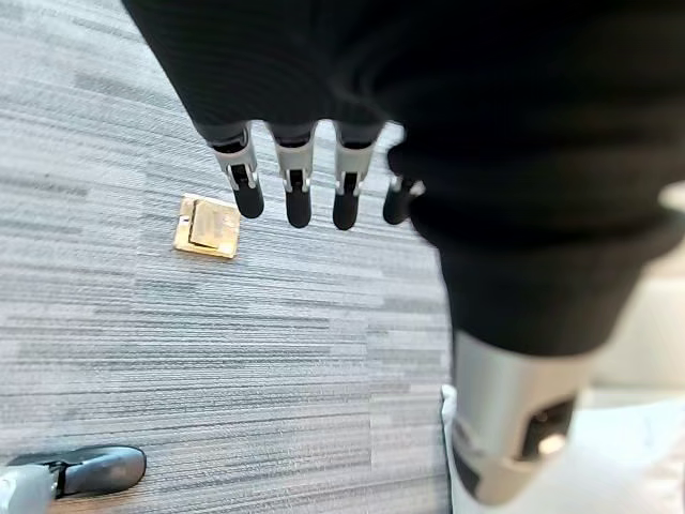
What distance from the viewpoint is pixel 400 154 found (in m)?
0.065

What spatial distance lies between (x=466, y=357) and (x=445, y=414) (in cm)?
79.4

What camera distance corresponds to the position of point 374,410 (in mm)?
699

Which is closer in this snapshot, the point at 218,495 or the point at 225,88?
the point at 225,88

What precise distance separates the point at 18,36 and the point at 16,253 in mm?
362

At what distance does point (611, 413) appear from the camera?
0.560m

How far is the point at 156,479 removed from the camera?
52.6 centimetres

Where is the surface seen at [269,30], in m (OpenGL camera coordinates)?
(-0.015, 0.046, -0.062)

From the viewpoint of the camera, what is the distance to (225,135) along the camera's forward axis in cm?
11.0

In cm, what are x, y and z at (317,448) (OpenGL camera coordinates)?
(-6.0, -32.2, -63.8)

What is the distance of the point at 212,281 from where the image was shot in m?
0.602

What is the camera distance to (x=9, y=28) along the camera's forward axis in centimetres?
52.7

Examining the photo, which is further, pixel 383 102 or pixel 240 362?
pixel 240 362

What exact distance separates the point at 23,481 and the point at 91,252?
12.35 inches

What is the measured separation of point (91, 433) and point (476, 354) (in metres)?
0.630

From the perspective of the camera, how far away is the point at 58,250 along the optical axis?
51.3 cm

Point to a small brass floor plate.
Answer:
(209, 226)
